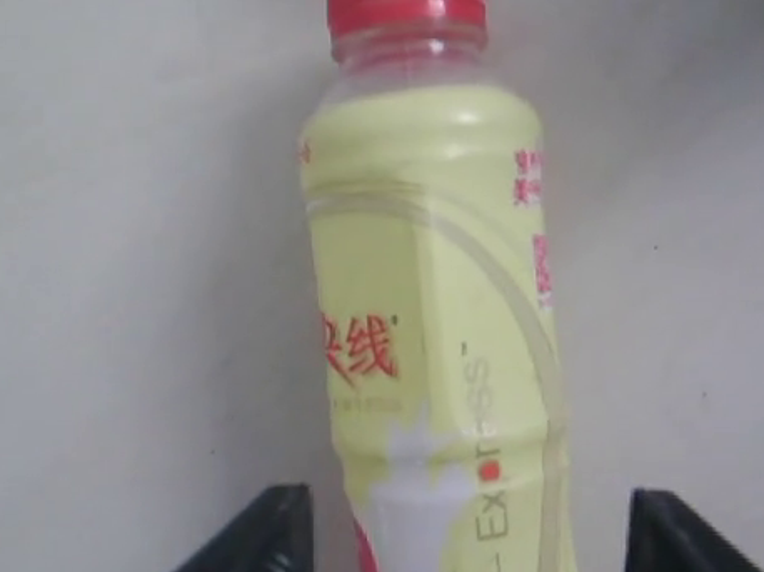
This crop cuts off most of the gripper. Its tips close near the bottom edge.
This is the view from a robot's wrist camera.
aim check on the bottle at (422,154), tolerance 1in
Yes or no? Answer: No
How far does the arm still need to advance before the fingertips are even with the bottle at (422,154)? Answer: The forward offset of the bottle at (422,154) from the gripper's fingertips along the gripper's pointing direction is 8.6cm.
